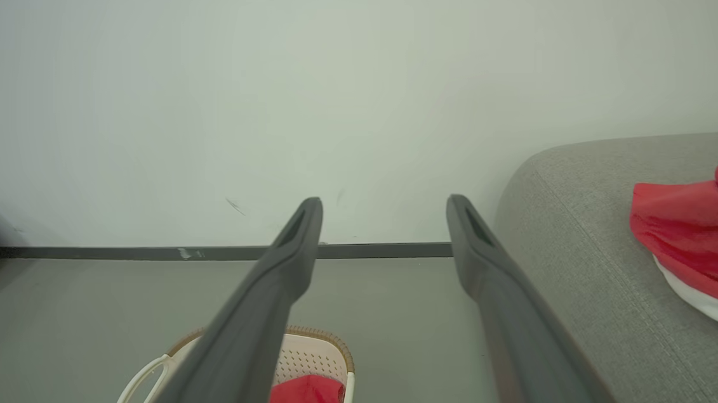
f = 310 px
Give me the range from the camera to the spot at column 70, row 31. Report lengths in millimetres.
It's roughly 555 millimetres from the lens.
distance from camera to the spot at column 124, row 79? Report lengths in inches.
I'd estimate 23.5 inches.
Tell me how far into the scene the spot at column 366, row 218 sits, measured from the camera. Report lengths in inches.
About 27.8 inches.
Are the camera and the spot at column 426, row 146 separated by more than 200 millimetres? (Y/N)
Y
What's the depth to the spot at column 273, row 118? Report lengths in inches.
23.6 inches from the camera.
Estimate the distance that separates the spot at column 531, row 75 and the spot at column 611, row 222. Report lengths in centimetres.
I'd say 30.2 centimetres.
